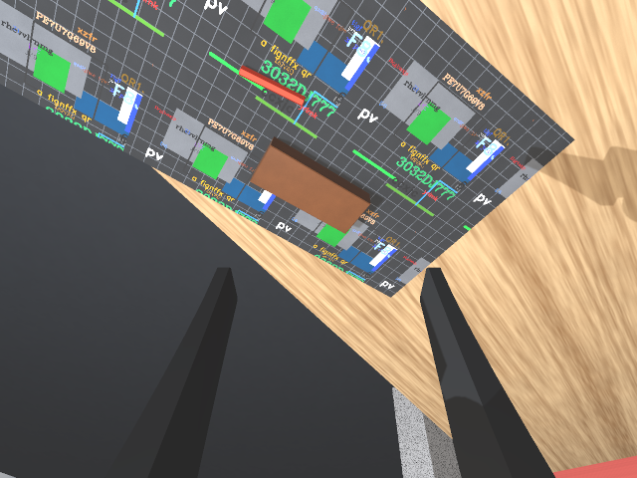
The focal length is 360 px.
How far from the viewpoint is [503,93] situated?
339 mm

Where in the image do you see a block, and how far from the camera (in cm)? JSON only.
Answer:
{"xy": [310, 186], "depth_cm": 38.1}

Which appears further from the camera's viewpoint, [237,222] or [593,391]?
[593,391]

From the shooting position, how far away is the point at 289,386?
221.7 centimetres

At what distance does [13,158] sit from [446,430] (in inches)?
67.09

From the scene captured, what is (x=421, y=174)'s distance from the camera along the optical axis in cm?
39.3

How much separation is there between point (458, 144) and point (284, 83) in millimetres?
187

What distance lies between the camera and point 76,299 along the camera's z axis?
182.7 cm

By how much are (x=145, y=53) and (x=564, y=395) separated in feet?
2.63

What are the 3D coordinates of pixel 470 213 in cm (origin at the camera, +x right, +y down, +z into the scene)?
(17.7, -3.0, 42.0)

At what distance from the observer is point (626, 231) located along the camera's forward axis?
1.393 ft

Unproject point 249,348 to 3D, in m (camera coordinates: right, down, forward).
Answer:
(-0.385, 0.607, 2.001)

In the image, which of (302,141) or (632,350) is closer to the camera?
(302,141)

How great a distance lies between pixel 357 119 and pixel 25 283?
208.0 centimetres

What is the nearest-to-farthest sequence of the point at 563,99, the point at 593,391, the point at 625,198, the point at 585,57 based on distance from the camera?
the point at 585,57, the point at 563,99, the point at 625,198, the point at 593,391

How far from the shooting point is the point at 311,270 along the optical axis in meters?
0.48

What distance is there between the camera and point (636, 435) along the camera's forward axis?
2.305 feet

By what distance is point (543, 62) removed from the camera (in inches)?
12.70
